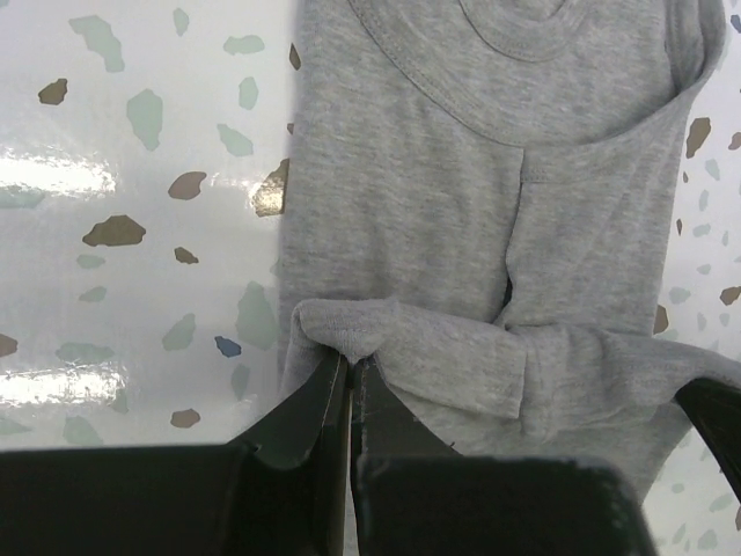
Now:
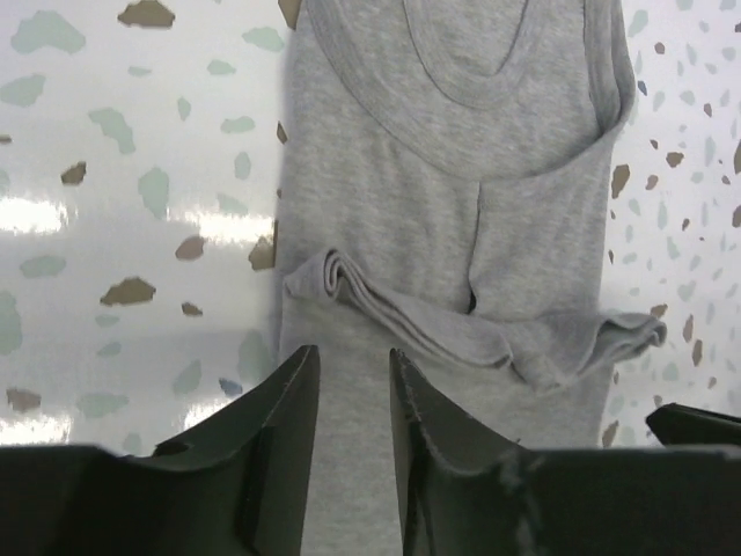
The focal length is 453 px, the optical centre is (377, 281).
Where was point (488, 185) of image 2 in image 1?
[533, 153]
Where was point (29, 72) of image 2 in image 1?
out of view
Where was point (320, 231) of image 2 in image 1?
[333, 201]
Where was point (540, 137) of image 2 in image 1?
[599, 96]
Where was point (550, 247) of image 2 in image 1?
[605, 227]
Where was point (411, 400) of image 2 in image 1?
on the gripper
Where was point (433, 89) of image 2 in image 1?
[472, 36]
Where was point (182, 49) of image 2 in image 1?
out of view
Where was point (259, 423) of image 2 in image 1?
on the gripper
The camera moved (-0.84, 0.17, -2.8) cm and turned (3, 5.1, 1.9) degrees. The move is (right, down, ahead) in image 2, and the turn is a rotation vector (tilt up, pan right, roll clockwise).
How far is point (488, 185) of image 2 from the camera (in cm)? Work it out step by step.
Same point in image 1: (533, 153)
Lens distortion: small
Corrected for the turn = (533, 153) rotated by (-3, -5.1, -1.9) degrees = (484, 177)
Parallax in y = 177 − 185 = -8 px, too small to triangulate
Depth by eye ≈ 23.6 cm
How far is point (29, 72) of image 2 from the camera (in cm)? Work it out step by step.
Same point in image 1: out of view, so can't triangulate
Depth by eye ≈ 15.7 cm
